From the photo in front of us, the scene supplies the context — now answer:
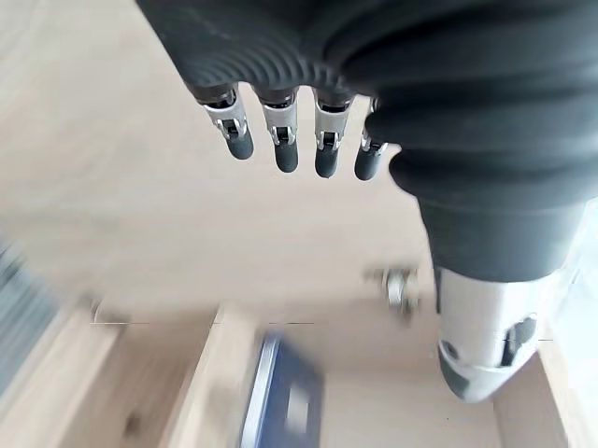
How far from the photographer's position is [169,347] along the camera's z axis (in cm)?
55.7

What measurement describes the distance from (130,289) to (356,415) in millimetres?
471

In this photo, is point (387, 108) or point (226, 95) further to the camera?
point (226, 95)

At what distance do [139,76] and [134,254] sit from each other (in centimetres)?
23.9

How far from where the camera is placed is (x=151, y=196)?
34.2 cm

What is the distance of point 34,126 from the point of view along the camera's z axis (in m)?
0.330

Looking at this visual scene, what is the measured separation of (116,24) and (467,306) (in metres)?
0.330

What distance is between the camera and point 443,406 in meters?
0.529

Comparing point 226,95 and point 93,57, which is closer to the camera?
point 226,95

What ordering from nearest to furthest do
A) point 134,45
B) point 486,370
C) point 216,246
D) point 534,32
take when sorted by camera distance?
point 534,32 < point 486,370 < point 134,45 < point 216,246

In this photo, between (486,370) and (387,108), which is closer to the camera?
(387,108)

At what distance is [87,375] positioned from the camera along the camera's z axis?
0.558 meters

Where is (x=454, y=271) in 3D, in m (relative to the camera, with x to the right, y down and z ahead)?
(0.039, 0.008, 0.076)

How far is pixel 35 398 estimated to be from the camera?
0.495m

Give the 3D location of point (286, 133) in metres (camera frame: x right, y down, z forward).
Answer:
(-0.010, -0.051, 0.143)

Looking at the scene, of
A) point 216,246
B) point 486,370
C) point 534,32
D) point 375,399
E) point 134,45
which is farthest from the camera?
point 375,399

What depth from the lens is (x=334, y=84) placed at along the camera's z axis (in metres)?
0.073

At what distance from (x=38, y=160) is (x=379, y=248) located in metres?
0.420

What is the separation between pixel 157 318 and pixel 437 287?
1.697 ft

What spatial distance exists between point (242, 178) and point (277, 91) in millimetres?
201

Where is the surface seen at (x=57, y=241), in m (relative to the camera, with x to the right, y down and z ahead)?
(-0.371, 0.003, 0.439)

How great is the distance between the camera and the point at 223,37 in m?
0.065

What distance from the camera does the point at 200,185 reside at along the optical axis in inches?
12.42
